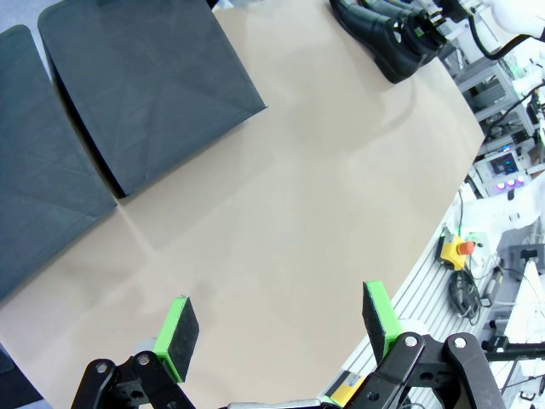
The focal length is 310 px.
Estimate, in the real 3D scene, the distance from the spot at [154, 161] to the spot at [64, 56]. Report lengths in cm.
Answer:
16.4
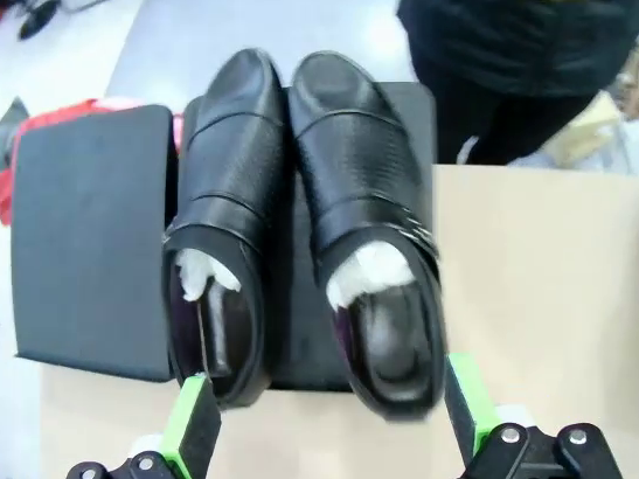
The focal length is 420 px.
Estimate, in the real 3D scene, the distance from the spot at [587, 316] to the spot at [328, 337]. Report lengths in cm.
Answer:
26.3
